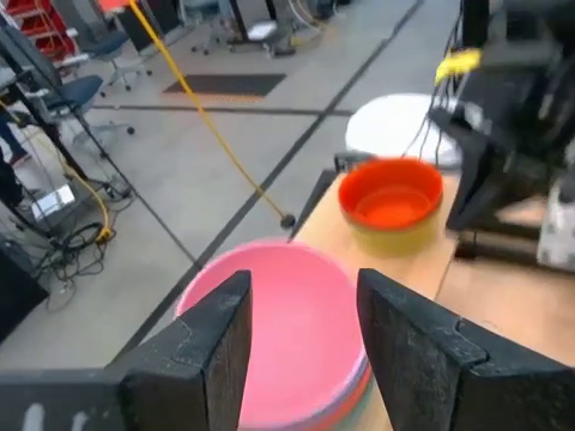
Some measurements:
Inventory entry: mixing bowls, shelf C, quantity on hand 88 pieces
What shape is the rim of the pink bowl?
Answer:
Round
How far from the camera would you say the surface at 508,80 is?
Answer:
0.28 m
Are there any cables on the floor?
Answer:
Yes, there are.
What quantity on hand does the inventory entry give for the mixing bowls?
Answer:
88 pieces
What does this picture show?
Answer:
A robot's gripper is held over a pink bowl on a wooden surface, with another bowl and a second dark robot arm nearby and a grey floor with chairs and cables behind.
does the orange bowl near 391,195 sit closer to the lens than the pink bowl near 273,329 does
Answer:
no
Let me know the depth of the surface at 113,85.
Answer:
4.83 m
